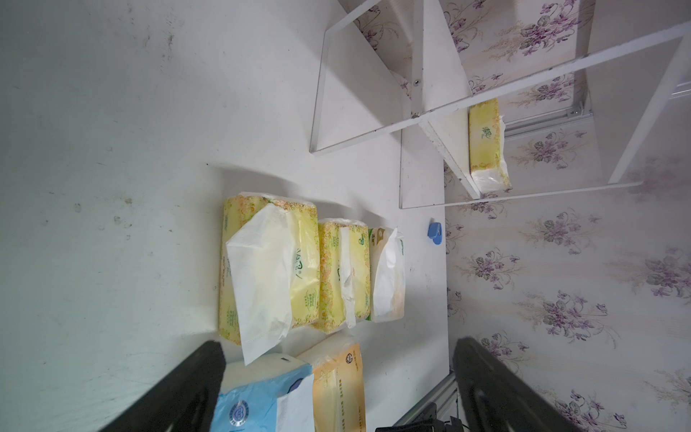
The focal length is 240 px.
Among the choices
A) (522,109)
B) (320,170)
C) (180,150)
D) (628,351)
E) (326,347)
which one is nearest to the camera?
(180,150)

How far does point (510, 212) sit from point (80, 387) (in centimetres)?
96.0

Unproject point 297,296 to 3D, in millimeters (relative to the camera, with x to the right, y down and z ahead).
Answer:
(-46, 81, 250)

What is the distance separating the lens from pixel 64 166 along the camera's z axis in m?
0.164

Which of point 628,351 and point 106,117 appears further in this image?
point 628,351

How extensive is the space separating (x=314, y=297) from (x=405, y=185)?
0.403 m

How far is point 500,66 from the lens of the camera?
598 millimetres

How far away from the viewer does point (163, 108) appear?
212mm

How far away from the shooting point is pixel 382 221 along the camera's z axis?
495 millimetres

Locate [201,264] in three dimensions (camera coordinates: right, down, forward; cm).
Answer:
(-13.0, 4.5, 22.5)

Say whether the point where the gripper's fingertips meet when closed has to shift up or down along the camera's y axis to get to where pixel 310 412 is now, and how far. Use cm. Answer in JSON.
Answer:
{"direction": "down", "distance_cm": 12.9}

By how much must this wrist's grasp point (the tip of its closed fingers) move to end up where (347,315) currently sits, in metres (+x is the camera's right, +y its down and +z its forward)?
(0.008, 0.066, 0.200)

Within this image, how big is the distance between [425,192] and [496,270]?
0.348 metres

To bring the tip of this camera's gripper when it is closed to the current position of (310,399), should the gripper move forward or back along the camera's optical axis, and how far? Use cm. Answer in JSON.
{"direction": "forward", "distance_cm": 13.8}

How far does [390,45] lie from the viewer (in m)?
0.544

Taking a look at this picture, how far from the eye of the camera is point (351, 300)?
0.312m

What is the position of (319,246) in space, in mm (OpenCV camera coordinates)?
(-25, 36, 278)

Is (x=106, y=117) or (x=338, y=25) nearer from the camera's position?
(x=106, y=117)

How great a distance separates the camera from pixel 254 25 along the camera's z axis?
11.53 inches

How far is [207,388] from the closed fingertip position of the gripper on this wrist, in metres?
0.048

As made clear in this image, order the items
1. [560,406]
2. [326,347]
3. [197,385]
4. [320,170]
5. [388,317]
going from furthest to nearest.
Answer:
1. [560,406]
2. [388,317]
3. [320,170]
4. [326,347]
5. [197,385]

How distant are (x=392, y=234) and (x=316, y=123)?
0.651ft

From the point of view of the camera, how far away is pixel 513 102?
722mm

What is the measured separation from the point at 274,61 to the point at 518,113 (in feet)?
2.595

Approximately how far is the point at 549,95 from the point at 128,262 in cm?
95.8

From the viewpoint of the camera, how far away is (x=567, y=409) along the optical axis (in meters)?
0.622
